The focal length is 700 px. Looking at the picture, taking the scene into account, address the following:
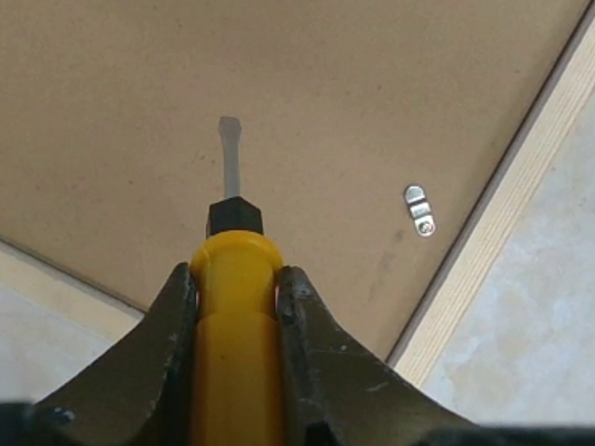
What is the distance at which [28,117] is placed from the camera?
0.293 m

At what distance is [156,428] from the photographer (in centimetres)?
7.1

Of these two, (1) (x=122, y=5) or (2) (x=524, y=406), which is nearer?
(1) (x=122, y=5)

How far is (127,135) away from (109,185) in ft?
0.077

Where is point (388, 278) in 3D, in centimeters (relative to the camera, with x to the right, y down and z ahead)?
(3.9, 2.4, 31.2)

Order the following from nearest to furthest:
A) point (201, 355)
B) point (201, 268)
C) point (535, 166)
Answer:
point (201, 355) → point (201, 268) → point (535, 166)

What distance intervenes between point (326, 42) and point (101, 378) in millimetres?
228

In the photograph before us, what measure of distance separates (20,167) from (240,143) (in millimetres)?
97

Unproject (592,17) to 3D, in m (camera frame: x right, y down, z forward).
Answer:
(0.121, -0.085, 0.294)

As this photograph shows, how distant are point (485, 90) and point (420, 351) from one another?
0.383 ft

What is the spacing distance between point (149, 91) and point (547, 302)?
0.656 feet

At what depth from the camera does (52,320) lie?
31.8cm

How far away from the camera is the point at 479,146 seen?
11.91 inches

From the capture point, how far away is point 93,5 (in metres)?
0.285

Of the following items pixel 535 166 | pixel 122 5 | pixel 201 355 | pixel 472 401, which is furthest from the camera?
pixel 472 401

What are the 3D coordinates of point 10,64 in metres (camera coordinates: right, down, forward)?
(-0.123, -0.068, 0.289)

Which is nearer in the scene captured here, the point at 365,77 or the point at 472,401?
the point at 365,77

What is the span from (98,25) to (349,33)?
0.105 meters

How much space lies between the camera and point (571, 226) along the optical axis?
320 mm

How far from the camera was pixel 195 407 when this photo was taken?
0.100 m

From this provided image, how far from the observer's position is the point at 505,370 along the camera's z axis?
0.332 meters

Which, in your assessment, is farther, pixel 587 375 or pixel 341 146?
pixel 587 375

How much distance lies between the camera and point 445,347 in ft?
1.078
